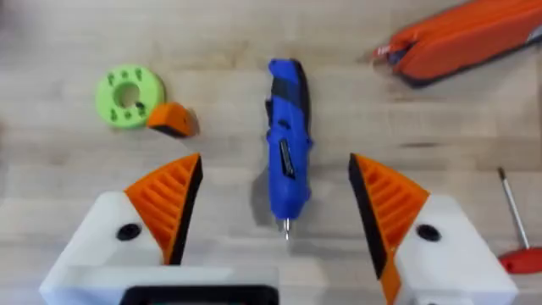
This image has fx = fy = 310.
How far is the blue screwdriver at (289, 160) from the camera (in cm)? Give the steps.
True size ≈ 19.8 cm
Endpoints: (286, 59), (292, 221)
Size in the image = √((292 - 286)² + (221 - 59)²) = 162 px
Depth = focal length · true size / size in the image = 310 · 19.8 / 162 = 37.9 cm
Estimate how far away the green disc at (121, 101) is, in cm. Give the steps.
True size ≈ 8.8 cm
Endpoints: (105, 121), (149, 70)
Size in the image = √((149 - 105)² + (121 - 70)²) = 67 px
Depth = focal length · true size / size in the image = 310 · 8.8 / 67 = 40.7 cm
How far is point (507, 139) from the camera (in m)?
0.390
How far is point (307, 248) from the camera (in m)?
0.388
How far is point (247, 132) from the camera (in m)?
0.412
